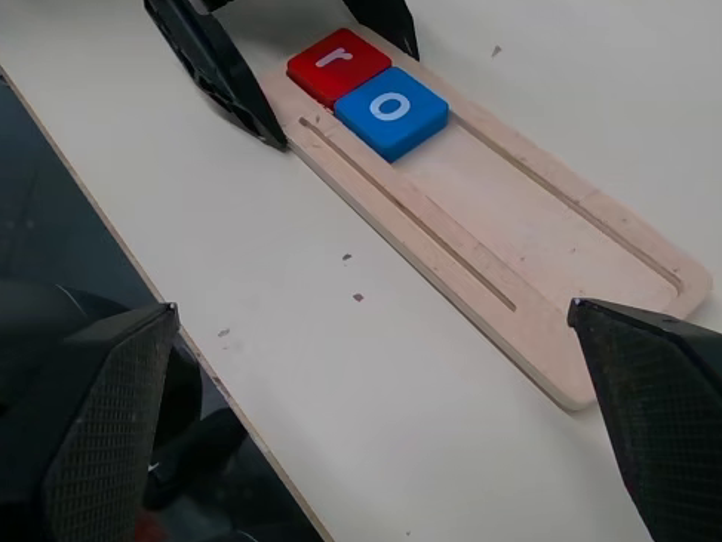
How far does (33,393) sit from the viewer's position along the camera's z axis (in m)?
0.066

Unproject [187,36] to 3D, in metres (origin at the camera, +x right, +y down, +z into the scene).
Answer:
(-0.066, -0.090, 0.217)

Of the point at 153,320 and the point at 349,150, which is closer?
the point at 153,320

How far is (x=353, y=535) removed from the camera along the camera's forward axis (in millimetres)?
160

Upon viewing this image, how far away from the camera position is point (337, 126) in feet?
0.743

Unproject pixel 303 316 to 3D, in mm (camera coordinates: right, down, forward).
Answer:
(-20, 15, 198)

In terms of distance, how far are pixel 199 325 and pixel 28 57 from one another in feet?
0.610

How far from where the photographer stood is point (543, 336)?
7.07 inches

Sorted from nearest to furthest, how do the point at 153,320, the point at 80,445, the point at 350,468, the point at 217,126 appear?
the point at 80,445
the point at 153,320
the point at 350,468
the point at 217,126

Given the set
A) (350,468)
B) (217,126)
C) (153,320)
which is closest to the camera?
(153,320)

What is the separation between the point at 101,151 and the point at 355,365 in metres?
0.146

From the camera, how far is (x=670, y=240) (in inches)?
7.95

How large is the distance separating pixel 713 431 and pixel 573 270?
126 mm

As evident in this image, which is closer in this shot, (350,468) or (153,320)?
(153,320)

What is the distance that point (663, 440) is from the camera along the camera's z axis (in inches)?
3.17

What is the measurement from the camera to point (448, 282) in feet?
0.626

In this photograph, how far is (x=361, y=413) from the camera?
0.586ft

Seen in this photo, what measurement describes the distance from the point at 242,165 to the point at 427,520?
0.483 feet

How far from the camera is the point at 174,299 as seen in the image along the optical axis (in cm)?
20.3

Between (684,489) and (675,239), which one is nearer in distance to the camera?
(684,489)

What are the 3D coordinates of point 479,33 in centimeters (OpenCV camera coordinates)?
(5.2, -10.4, 25.8)

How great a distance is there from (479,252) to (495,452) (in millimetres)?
63

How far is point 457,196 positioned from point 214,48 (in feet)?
0.345
